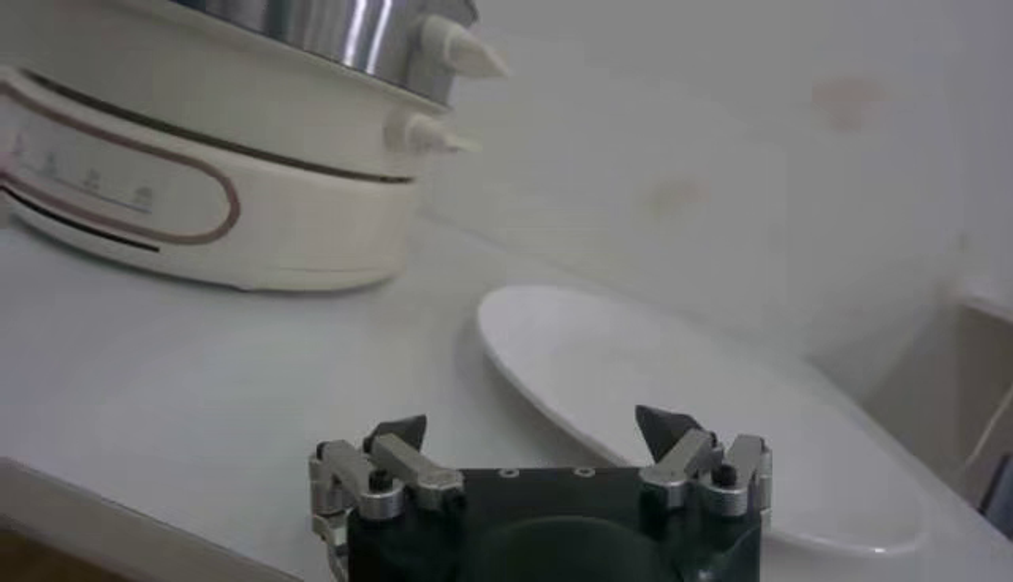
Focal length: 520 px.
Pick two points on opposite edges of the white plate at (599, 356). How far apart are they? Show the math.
Actual size ≈ 29.3 cm
Edges: (480, 307), (920, 510)
Size in pixels = √((920 - 480)² + (510 - 307)²) = 485 px
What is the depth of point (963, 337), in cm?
66.9
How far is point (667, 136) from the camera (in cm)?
67.3
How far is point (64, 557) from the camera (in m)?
0.173
